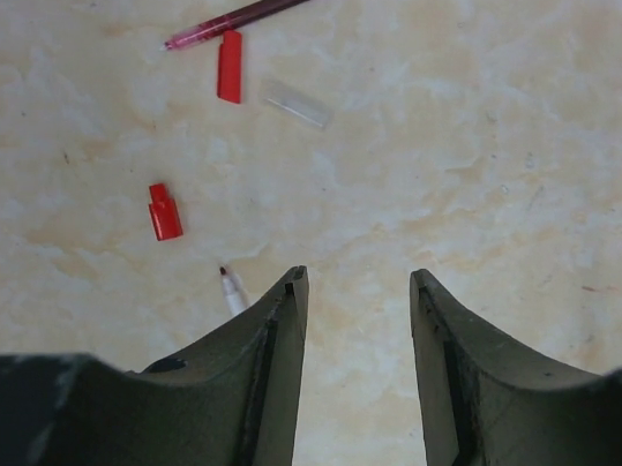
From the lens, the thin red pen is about 10.5 inches away.
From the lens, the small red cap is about 10.5 inches away.
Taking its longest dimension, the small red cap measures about 1.3 inches.
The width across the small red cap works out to 0.6 inches.
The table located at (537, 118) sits 11.6 inches from the camera.
